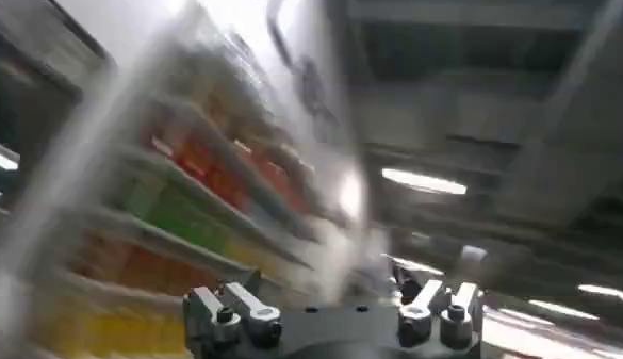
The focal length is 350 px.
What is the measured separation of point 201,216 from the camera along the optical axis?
2.232 metres

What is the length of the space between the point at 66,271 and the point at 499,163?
5.804 meters

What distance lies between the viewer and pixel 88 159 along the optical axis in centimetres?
156.9

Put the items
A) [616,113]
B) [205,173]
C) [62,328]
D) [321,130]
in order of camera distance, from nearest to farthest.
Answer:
1. [62,328]
2. [205,173]
3. [616,113]
4. [321,130]

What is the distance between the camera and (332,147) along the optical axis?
5210 millimetres

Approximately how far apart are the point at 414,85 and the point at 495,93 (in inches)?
41.08

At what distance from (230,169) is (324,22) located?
239.4cm

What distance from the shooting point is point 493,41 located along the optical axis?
12.777ft

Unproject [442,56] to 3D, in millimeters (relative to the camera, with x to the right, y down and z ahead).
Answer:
(1612, -1502, 4362)

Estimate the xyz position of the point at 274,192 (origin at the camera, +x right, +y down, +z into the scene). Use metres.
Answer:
(-0.311, 0.108, 2.952)

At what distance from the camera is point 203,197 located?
2.110m

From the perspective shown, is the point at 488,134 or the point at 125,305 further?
the point at 488,134

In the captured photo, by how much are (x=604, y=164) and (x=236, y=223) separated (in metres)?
3.946

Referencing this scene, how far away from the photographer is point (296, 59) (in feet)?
11.444

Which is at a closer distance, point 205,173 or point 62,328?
point 62,328

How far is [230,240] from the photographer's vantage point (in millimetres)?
2620

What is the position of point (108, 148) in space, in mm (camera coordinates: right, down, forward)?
(-938, -142, 1628)

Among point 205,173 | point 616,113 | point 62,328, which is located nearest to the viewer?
point 62,328

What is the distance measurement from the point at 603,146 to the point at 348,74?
315.4 centimetres

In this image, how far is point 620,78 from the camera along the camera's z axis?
2787mm

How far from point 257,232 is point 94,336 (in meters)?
1.377

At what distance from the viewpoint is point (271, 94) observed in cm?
313.4

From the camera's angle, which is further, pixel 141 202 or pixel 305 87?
pixel 305 87
